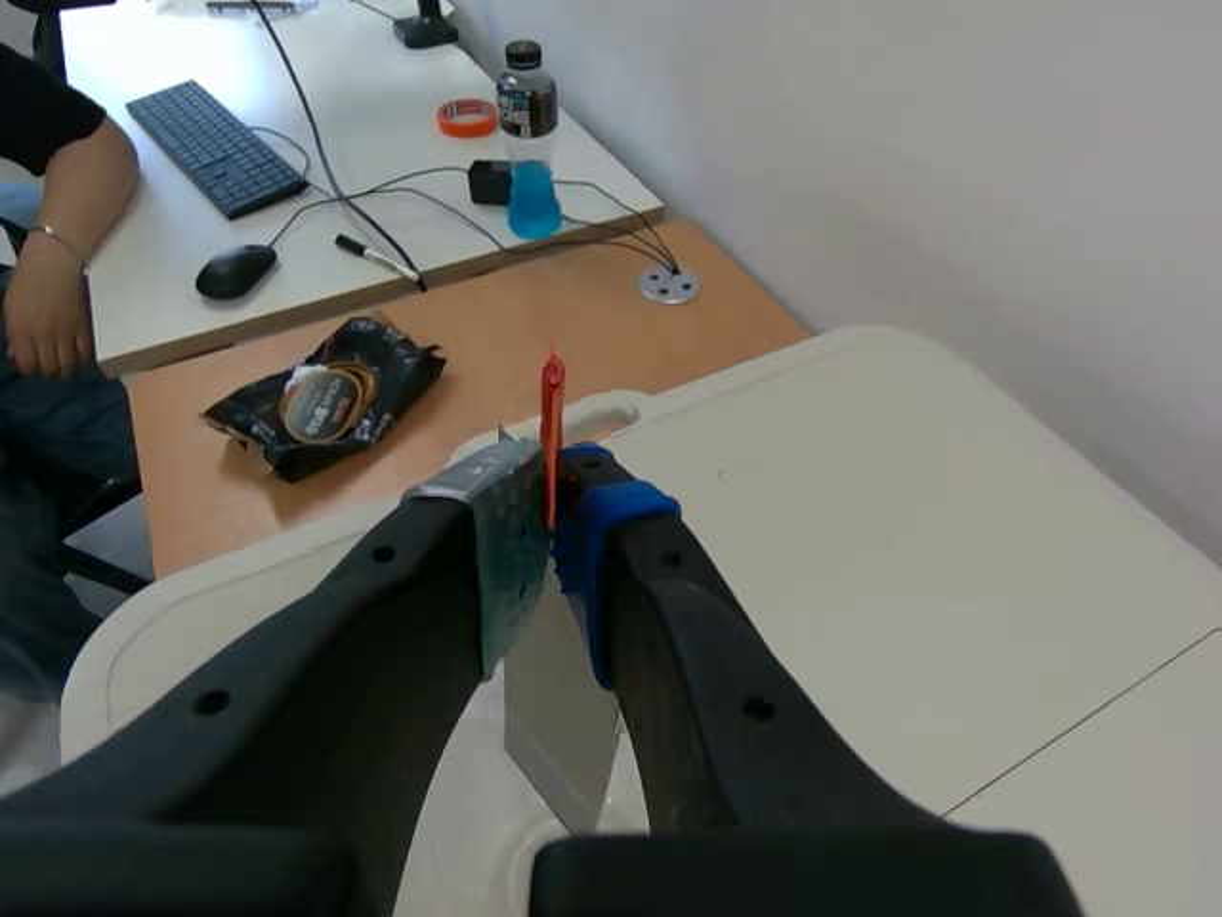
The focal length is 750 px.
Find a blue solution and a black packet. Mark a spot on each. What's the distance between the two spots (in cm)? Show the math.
Blue solution: pixel (531, 195), depth ≈ 93.1 cm
Black packet: pixel (319, 411), depth ≈ 72.2 cm
Gap in the image plane ≈ 33.4 cm
Depth gap = 93.1 − 72.2 = 20.9 cm
Distance = √(gap in the image plane² + depth gap²) = √(33.4² + 20.9²) = 39.4 cm
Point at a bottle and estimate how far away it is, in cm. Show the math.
Pixel: (527, 104)
Edges: (523, 40), (539, 238)
Apparent size = √((539 − 523)² + (238 − 40)²) = 199 px
Physical size ≈ 22.6 cm
Distance = focal length × physical size / apparent size = 750 × 22.6 / 199 = 85.2 cm
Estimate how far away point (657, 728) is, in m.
0.080
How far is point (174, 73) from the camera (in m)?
1.234
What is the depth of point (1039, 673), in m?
0.356
